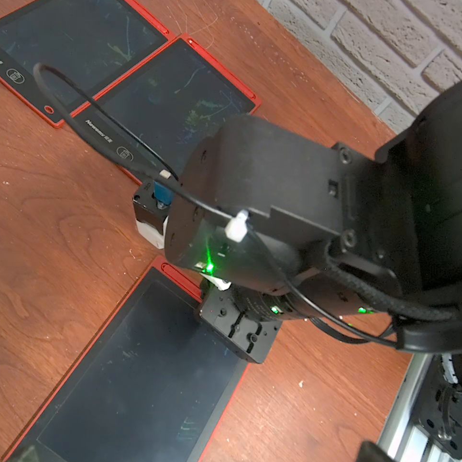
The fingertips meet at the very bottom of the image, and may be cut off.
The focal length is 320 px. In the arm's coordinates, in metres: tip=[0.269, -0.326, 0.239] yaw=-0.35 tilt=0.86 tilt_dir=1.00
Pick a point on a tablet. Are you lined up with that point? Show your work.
Tablet: pixel (119, 432)
Spot straight below the gripper: (140, 416)
Gap right in the picture: about -0.018 m
Gap up in the picture: about -0.012 m
Picture right, in the arm's axes = (cos(yaw), sin(yaw)) = (cos(-0.35), sin(-0.35)) = (0.939, -0.343)
Picture up, in the arm's axes = (-sin(yaw), cos(yaw)) = (0.343, 0.939)
Move = gap right * picture right + gap up * picture up = -0.018 * (0.939, -0.343) + (-0.012) * (0.343, 0.939) = (-0.021, -0.005) m
New position = tip + move = (0.269, -0.326) + (-0.021, -0.005) = (0.248, -0.331) m
Length of the move = sqrt((-0.021)^2 + (-0.005)^2) = 0.022 m
Lined up (within 0.02 m)? 0.022 >= 0.02, so no
